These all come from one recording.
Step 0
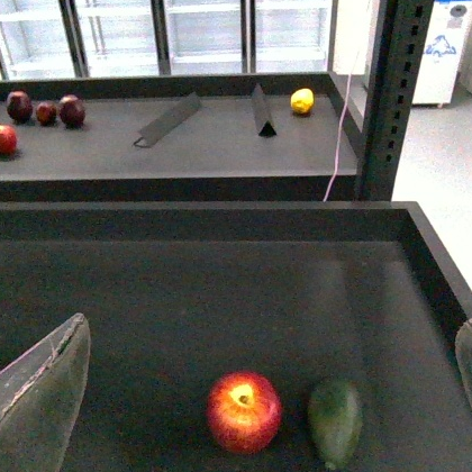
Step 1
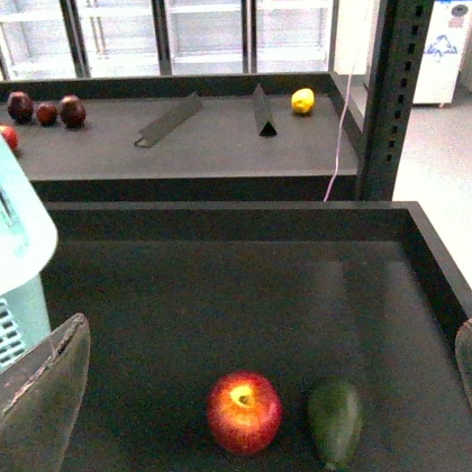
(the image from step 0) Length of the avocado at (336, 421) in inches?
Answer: Roughly 3.8 in.
